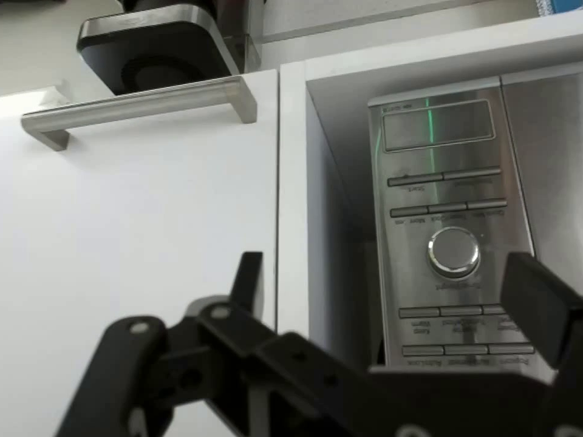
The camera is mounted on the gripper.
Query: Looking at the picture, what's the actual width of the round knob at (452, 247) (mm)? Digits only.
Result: 28
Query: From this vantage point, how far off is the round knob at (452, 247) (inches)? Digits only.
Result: 9.9
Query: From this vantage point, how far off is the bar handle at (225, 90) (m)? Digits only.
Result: 0.295
